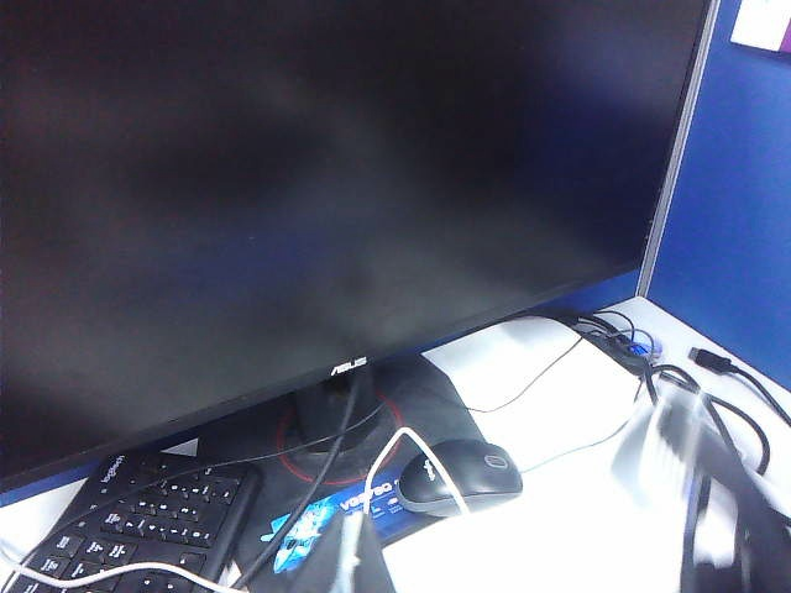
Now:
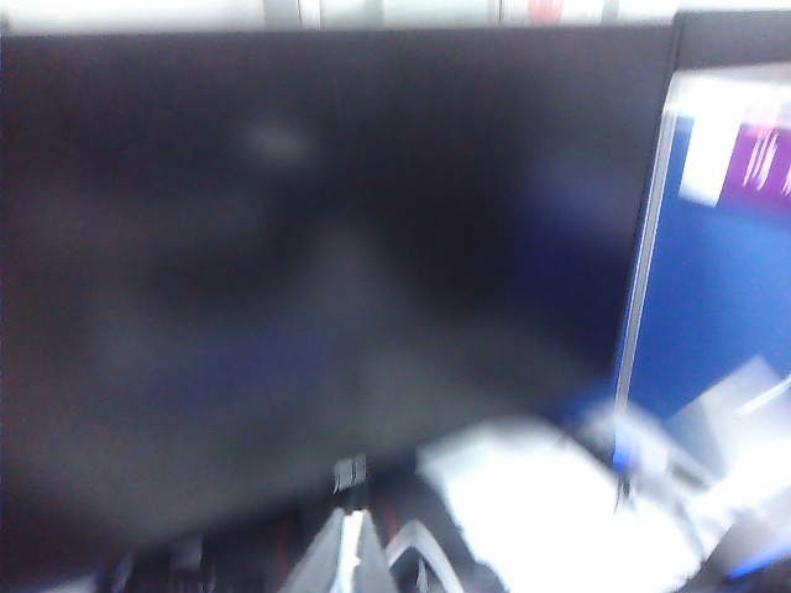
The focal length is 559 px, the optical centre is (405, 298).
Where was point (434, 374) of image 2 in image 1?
[441, 261]
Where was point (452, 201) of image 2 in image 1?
[465, 40]
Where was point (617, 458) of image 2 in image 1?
[637, 351]
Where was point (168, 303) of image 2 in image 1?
[111, 167]
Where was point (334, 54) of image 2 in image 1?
out of view
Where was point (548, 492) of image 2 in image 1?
[562, 387]
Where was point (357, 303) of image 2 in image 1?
[349, 172]
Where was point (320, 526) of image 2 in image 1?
[319, 420]
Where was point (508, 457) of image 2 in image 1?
[520, 352]
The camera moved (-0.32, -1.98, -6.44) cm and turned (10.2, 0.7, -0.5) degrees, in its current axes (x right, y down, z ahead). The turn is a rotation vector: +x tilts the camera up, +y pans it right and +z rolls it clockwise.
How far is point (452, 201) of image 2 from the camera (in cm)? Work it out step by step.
In image 1: (465, 40)
Lens distortion: small
With the camera's turn undone = (465, 40) rotated by (-10.2, -0.7, 0.5) degrees = (456, 153)
Shift in y = 153 - 201 = -48 px
Pixels from centre = 153 - 298 = -145 px
Depth = (focal length * move down - pixels from centre * move ahead) / shift = (559 * (-1.98) - (-145) * (-6.44)) / (-48) = (-1106.82 - 933.8) / (-48) = -2040.62 / (-48) = 42.5 cm
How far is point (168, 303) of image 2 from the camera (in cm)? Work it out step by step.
In image 1: (111, 167)
Lens distortion: small
With the camera's turn undone = (111, 167) rotated by (-10.2, -0.7, 0.5) degrees = (111, 266)
Shift in x = 111 - 168 = -57 px
Pixels from centre = 111 - 405 = -294 px
Depth = (focal length * move right - pixels from centre * move ahead) / shift = (559 * (-0.32) - (-294) * (-6.44)) / (-57) = (-178.88 - 1893.36) / (-57) = -2072.24 / (-57) = 36.4 cm
